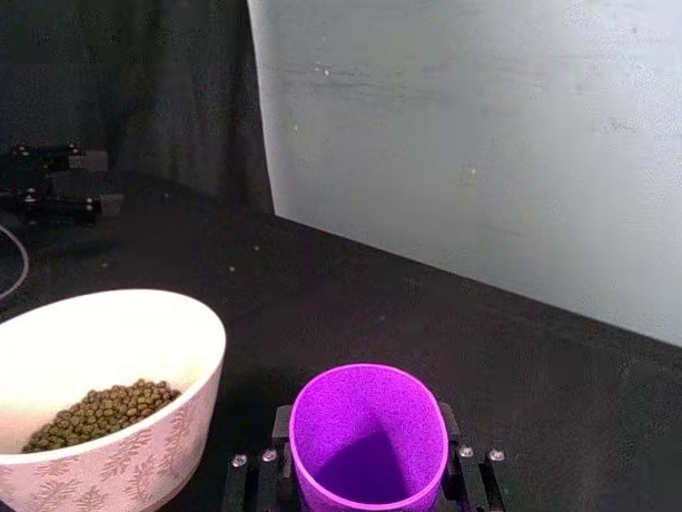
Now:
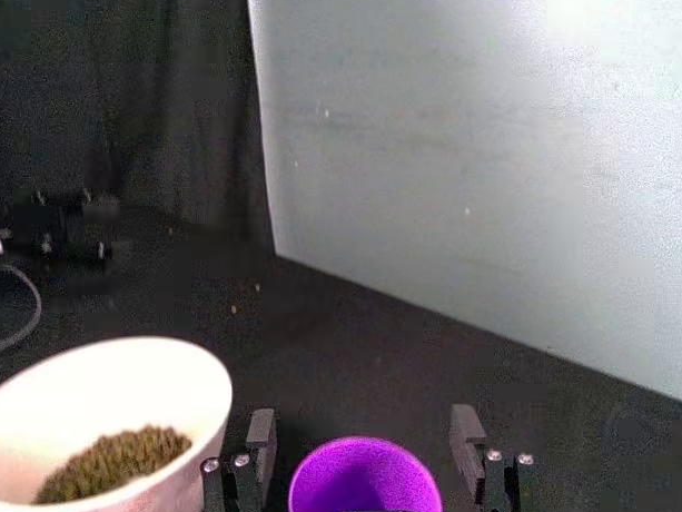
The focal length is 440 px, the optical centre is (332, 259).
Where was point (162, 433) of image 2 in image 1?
[155, 388]
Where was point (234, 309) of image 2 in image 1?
[232, 269]
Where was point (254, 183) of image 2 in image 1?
[252, 147]
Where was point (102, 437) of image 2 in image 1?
[92, 393]
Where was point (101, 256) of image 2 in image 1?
[90, 210]
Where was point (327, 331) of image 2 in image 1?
[329, 289]
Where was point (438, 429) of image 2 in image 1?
[446, 383]
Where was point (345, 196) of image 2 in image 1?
[346, 159]
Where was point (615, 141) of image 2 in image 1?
[632, 90]
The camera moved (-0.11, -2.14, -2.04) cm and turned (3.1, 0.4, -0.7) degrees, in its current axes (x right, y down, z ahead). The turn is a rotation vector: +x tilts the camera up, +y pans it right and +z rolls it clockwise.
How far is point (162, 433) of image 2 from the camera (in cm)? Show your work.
Match in image 1: (155, 388)
Lens distortion: small
Without the rotation = (155, 388) rotated by (-3.1, -0.4, 0.7) degrees = (147, 412)
Shift in y = 412 − 433 = -21 px
Pixels from centre = 412 − 259 = 153 px
Depth = (focal length × move down − pixels from centre × move ahead) / shift = (440 × (-2.14) − 153 × (-2.04)) / (-21) = (-941.6 − (-312.12)) / (-21) = -629.48 / (-21) = 30.0 cm
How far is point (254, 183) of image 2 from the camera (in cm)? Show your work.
Match in image 1: (252, 147)
Lens distortion: small
Without the rotation = (252, 147) rotated by (-3.1, -0.4, 0.7) degrees = (251, 171)
Shift in y = 171 − 183 = -12 px
Pixels from centre = 171 − 259 = -88 px
Depth = (focal length × move down − pixels from centre × move ahead) / shift = (440 × (-2.14) − (-88) × (-2.04)) / (-12) = (-941.6 − 179.52) / (-12) = -1121.12 / (-12) = 93.4 cm
